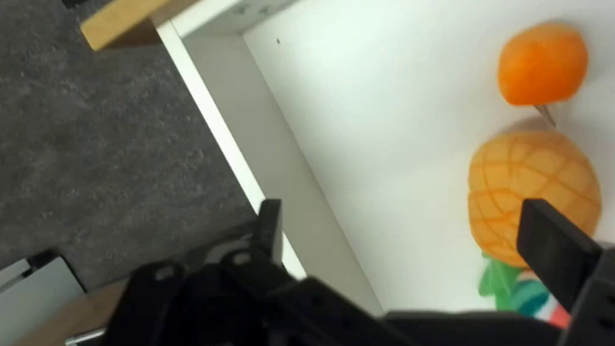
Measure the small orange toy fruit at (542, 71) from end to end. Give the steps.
Physical size ≈ 5.4 cm
Opposite edges: (542, 23), (542, 106)
Size in the image = 106 - 23 = 83 px
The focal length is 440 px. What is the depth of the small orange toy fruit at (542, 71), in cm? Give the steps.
Depth = focal length × physical size / size in the image = 440 × 5.4 / 83 = 28.6 cm
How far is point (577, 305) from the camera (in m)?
0.090
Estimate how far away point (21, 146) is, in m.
1.486
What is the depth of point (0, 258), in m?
1.724
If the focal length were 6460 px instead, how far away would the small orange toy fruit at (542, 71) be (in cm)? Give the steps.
Depth = focal length × physical size / size in the image = 6460 × 5.4 / 83 = 420.3 cm
